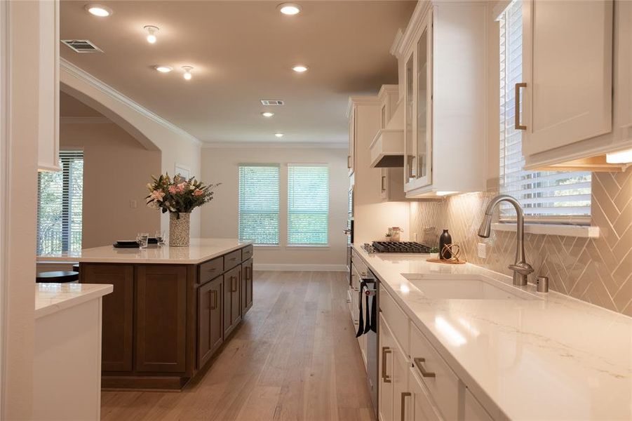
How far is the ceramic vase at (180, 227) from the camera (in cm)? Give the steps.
Endpoints: (179, 212), (179, 247)
Real span: about 30.1 cm
Span in pixels = 247 - 212 = 35 px
Focal length: about 460 px
Distance from the camera = focal length * real span / span in pixels = 460 * 30.1 / 35 = 395.6 cm
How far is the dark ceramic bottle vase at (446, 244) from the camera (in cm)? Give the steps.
Endpoints: (445, 229), (445, 260)
Real span: about 19.1 cm
Span in pixels = 260 - 229 = 31 px
Distance from the camera = focal length * real span / span in pixels = 460 * 19.1 / 31 = 283.4 cm
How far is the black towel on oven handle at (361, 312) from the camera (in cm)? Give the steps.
Endpoints: (363, 280), (360, 336)
Real span: about 32.9 cm
Span in pixels = sqrt((363 - 360)^2 + (336 - 280)^2) = 56 px
Distance from the camera = focal length * real span / span in pixels = 460 * 32.9 / 56 = 270.2 cm
